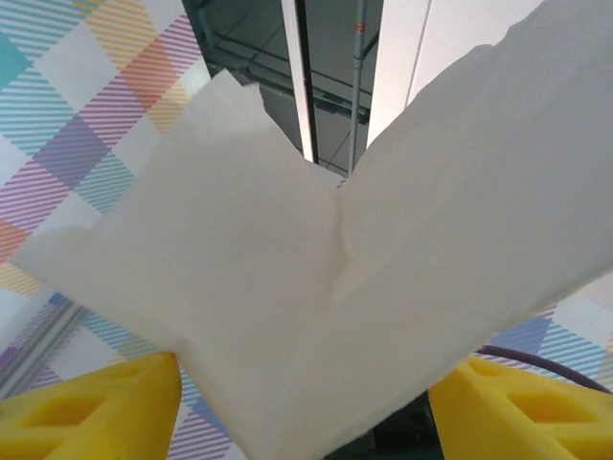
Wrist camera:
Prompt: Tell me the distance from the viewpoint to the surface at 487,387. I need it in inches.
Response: 2.8 in

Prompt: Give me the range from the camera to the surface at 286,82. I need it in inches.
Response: 113.2 in

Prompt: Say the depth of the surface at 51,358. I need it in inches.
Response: 26.4 in

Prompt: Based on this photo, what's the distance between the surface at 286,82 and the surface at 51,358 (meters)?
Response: 2.617 m

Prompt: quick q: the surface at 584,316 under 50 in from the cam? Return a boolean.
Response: true

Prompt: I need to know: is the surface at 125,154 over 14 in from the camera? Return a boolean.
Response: true

